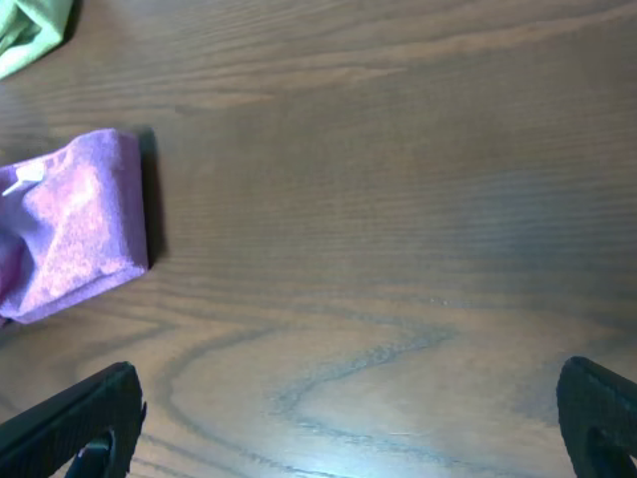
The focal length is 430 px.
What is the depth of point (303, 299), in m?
0.273
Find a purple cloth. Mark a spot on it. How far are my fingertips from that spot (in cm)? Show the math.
Where the fingertips would meet: pixel (340, 395), depth ≈ 9.5 cm
Purple cloth: pixel (67, 251), depth ≈ 31.8 cm
Ahead = object depth - fingertip depth = 31.8 - 9.5 = 22.3 cm
Right of the fingertips ≈ -20.3 cm
Down from the fingertips ≈ -2.4 cm
Distance = √(ahead² + right² + down²) = √(22.3² + (-20.3)² + (-2.4)²) = 30.3 cm
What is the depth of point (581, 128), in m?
0.239
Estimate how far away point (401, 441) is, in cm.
22.5
